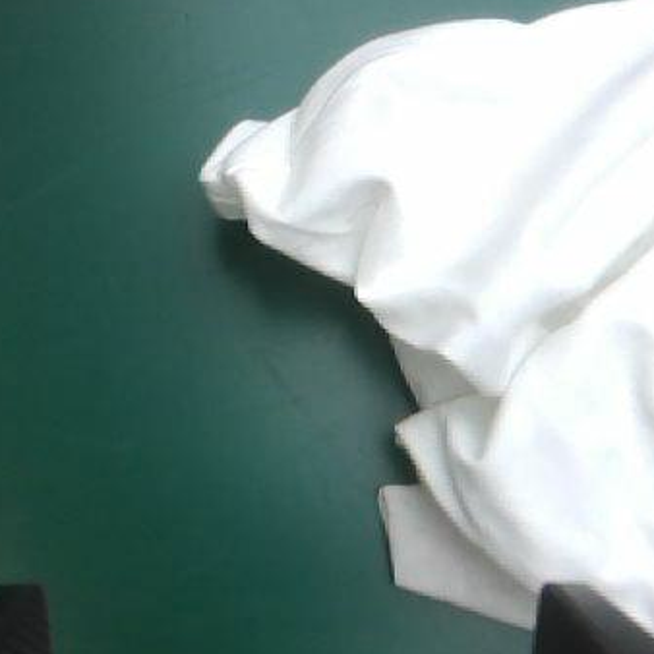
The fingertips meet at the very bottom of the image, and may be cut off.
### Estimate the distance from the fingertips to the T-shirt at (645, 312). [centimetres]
About 19.6 centimeters.

